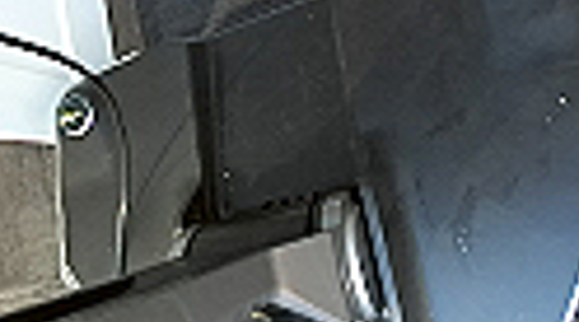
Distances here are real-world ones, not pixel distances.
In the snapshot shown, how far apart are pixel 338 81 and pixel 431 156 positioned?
0.143 meters

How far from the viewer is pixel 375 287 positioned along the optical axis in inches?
14.16

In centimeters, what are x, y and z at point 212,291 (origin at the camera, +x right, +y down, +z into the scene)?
(-4.0, 6.8, 21.3)

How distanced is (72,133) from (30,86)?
0.137 m

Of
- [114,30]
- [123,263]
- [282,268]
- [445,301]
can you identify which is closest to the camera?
[282,268]

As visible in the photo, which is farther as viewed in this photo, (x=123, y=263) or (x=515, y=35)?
(x=123, y=263)

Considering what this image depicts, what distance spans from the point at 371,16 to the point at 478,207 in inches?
9.26

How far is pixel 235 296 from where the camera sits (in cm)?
22.6

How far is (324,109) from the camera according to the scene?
472 millimetres

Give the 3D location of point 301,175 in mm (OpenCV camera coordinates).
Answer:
(14, 16, 468)

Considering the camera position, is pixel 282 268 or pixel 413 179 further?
pixel 413 179

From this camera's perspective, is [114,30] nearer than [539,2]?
No

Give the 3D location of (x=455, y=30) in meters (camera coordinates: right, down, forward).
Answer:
(0.167, -0.131, 0.403)

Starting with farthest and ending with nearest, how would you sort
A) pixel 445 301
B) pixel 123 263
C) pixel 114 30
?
pixel 114 30 → pixel 123 263 → pixel 445 301

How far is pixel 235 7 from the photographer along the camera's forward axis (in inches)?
30.02

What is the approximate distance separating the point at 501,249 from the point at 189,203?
0.346m

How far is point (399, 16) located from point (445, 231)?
0.231 metres

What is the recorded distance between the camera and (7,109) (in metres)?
0.632

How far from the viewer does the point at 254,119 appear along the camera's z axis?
0.516m

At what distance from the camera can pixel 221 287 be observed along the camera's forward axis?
0.719 ft

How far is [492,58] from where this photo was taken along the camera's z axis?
383 mm

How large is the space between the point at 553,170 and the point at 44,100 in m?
0.700

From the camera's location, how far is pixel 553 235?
0.340m
